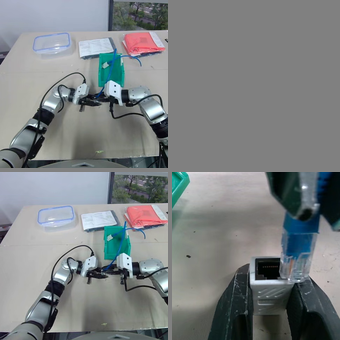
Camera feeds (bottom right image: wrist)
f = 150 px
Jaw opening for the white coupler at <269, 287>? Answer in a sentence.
The true width of the white coupler at <269, 287> is 0.8 inches.
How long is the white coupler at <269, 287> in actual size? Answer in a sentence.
Judging from the image, the white coupler at <269, 287> is about 1.3 inches long.
